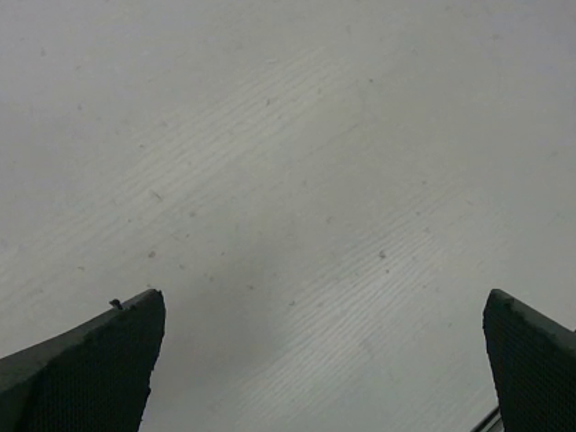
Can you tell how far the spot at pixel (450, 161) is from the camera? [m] The image puts the spot at pixel (450, 161) at a depth of 0.314 m.
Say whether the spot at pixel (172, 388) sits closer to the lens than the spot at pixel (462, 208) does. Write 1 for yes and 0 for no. 1
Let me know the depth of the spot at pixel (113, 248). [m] Along the camera's viewing axis, the spot at pixel (113, 248) is 0.273 m out.
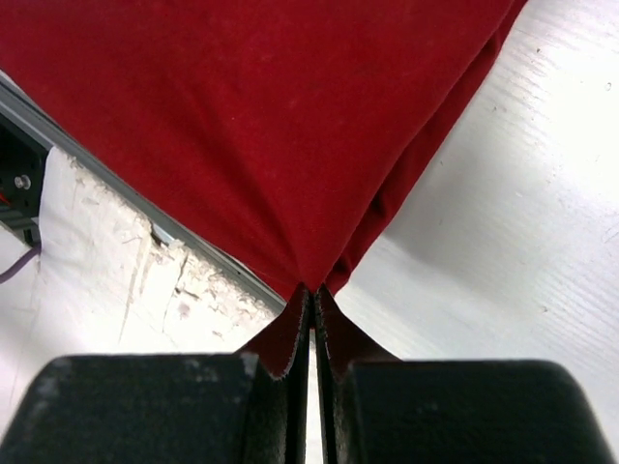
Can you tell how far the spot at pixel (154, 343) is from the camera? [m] The image puts the spot at pixel (154, 343) at a depth of 0.326 m.
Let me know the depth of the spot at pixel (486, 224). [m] Along the camera's viewing axis, the spot at pixel (486, 224) is 0.202 m out.
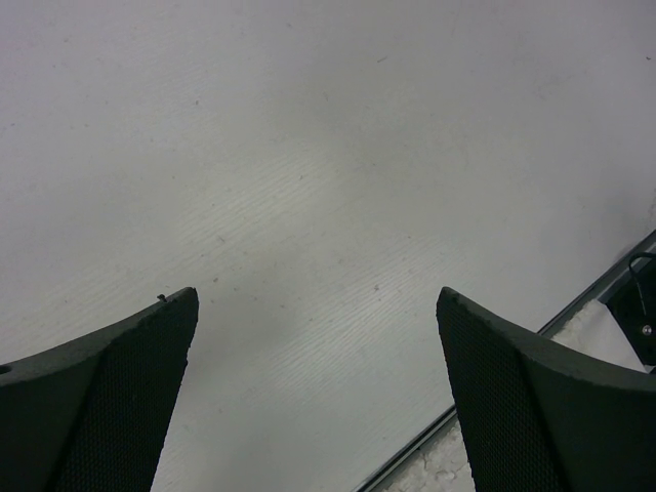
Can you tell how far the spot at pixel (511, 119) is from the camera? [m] The image puts the spot at pixel (511, 119) at a depth of 0.368 m.
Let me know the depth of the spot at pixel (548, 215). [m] Along the camera's viewing axis, the spot at pixel (548, 215) is 0.366 m out.
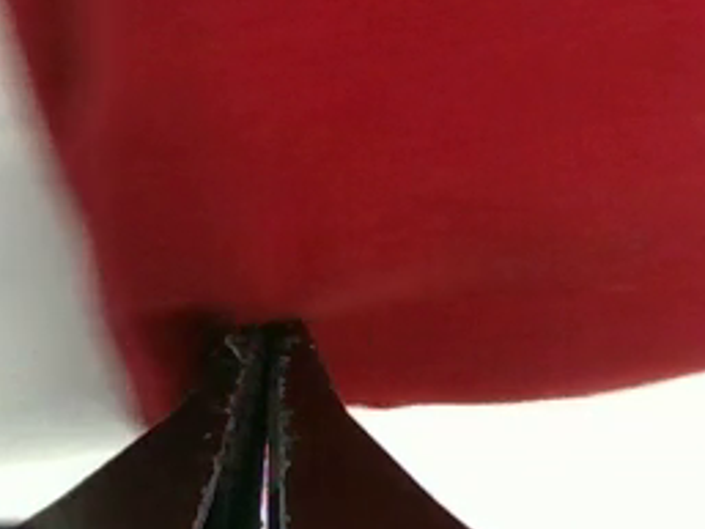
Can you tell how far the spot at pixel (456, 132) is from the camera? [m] The image puts the spot at pixel (456, 132) at a depth of 0.131 m.
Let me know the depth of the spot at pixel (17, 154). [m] Along the camera's viewing axis, the spot at pixel (17, 154) is 0.134 m out.
